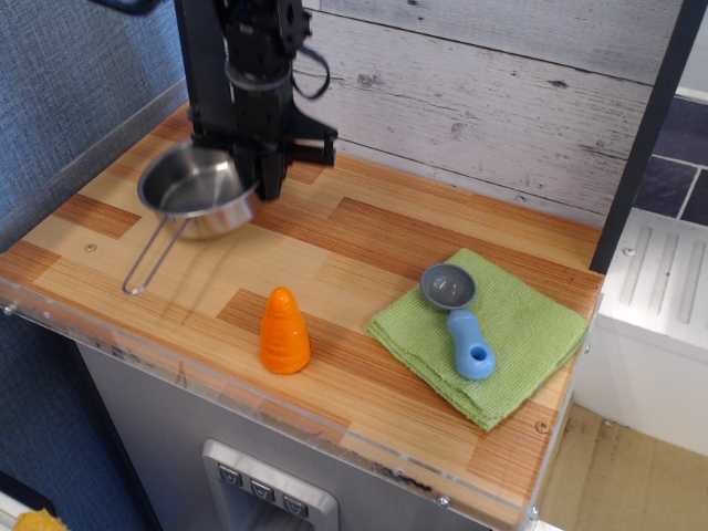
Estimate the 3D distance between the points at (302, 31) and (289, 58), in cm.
2.0
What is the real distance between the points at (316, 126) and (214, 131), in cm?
7.5
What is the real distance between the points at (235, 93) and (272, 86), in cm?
3.0
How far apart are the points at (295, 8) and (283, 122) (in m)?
0.086
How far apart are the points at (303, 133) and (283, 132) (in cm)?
1.3
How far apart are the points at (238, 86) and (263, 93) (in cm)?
1.7
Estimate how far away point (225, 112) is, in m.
0.457
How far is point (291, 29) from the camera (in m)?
0.392
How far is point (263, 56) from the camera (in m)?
0.398
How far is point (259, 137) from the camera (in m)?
0.449
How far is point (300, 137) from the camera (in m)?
0.450
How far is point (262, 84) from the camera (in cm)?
40.8
